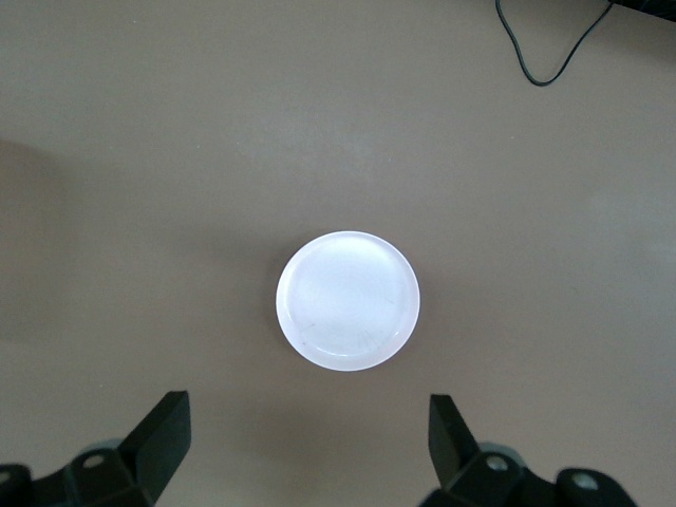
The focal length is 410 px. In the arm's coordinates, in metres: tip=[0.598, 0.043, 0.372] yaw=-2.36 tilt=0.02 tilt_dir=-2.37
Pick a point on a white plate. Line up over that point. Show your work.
White plate: at (349, 293)
Going straight down, the gripper lands at: (323, 268)
Offset right in the image ≈ 0.033 m
Offset up in the image ≈ -0.034 m
Image right, in the arm's axes = (cos(yaw), sin(yaw)) = (cos(-2.36), sin(-2.36)) = (-0.710, -0.704)
Image up, in the arm's axes = (-sin(yaw), cos(yaw)) = (0.704, -0.710)
Move = offset right · image right + offset up · image up = 0.033 · (-0.710, -0.704) + (-0.034) · (0.704, -0.710) = (-0.047, 0.001) m
Target = tip + move = (0.598, 0.043) + (-0.047, 0.001) = (0.551, 0.044) m
Length of the move = √((-0.047)² + 0.001²) = 0.047 m
Lined up before the move (within 0.02 m)? 0.047 ≥ 0.02, so no
